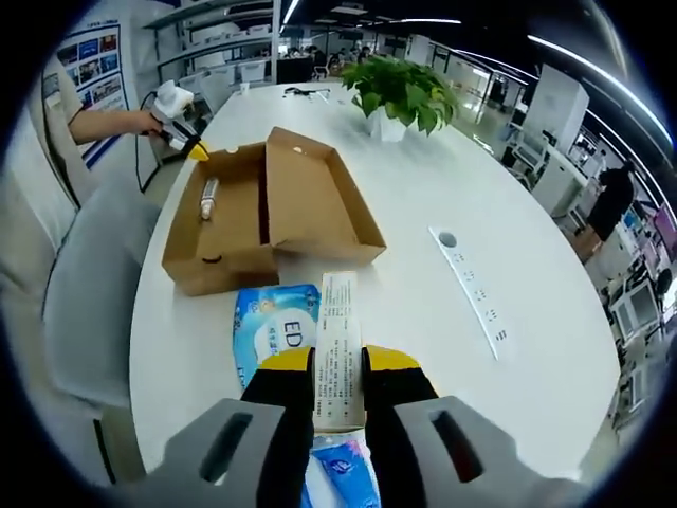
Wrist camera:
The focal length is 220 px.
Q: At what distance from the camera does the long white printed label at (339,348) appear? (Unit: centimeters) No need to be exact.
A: about 11 cm
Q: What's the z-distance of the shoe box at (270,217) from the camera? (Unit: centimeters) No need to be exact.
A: about 28 cm
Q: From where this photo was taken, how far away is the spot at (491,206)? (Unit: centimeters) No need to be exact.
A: about 50 cm
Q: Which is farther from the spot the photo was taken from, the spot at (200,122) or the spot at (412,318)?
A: the spot at (200,122)
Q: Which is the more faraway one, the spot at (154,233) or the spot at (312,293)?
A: the spot at (154,233)
